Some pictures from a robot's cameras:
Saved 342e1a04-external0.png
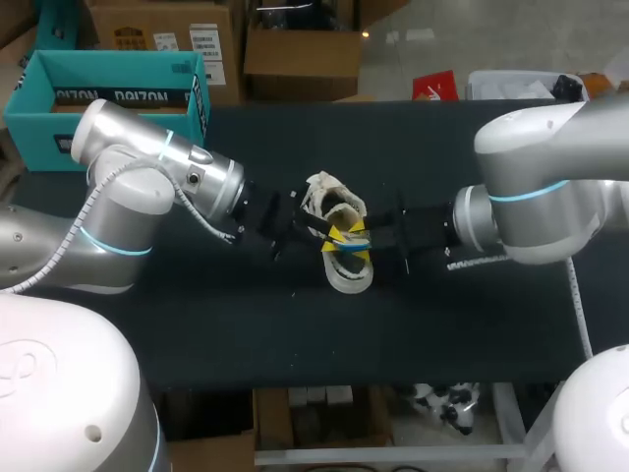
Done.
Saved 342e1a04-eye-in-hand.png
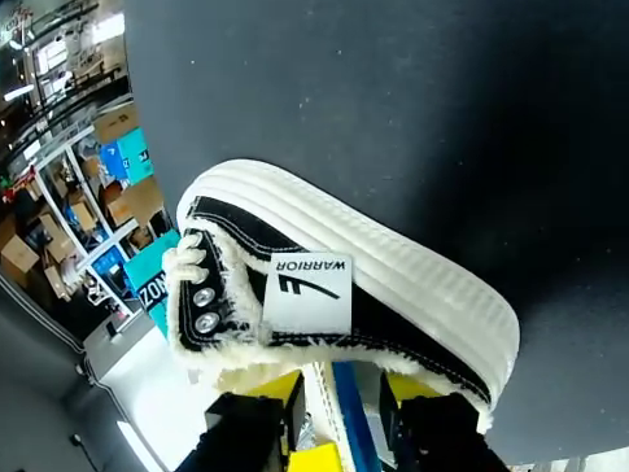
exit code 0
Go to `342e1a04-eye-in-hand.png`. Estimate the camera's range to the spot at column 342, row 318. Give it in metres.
0.100 m
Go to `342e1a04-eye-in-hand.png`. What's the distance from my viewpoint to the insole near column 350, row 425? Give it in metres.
0.095 m
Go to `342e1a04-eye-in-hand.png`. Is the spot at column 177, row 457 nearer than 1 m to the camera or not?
no
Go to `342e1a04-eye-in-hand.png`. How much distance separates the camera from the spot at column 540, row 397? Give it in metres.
0.096 m
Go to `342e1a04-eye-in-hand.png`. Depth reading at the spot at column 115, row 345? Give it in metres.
2.892 m
